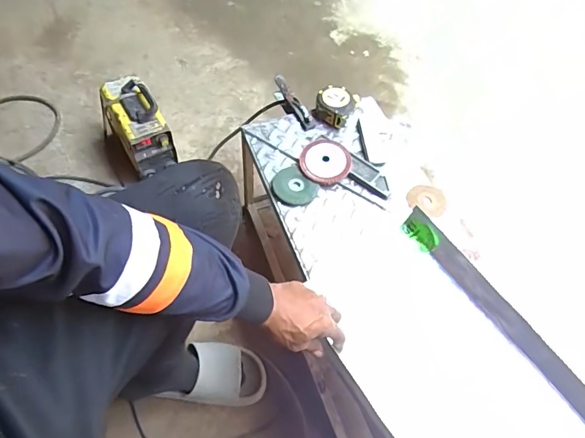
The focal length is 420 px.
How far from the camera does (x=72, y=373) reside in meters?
0.375

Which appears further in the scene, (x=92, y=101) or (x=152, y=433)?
(x=92, y=101)

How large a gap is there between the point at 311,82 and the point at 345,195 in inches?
30.96

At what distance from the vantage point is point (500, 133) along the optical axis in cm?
138.4

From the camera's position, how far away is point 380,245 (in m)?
0.736

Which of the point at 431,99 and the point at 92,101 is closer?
the point at 92,101

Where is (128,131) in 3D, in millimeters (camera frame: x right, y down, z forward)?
(-391, -208, 989)

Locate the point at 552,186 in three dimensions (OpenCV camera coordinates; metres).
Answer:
(0.820, -0.104, 1.337)

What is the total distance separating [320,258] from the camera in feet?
2.344

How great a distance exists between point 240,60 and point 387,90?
1.629 feet

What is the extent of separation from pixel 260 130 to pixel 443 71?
827mm

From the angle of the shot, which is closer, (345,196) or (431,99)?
(345,196)

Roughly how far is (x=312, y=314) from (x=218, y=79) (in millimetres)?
1018

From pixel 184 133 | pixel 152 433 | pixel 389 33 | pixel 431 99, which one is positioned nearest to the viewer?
pixel 152 433

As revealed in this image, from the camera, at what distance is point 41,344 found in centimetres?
37.4

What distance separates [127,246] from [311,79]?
1.223 m

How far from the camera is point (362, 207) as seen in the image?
30.38 inches

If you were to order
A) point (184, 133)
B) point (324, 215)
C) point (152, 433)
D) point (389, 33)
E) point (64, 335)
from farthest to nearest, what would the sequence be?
point (389, 33)
point (184, 133)
point (152, 433)
point (324, 215)
point (64, 335)

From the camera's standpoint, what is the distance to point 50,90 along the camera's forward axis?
1.235 m

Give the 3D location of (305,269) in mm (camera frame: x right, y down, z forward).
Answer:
(21, 84, 702)

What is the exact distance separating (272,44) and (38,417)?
1340mm

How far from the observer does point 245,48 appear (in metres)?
1.423

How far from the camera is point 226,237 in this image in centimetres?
50.7
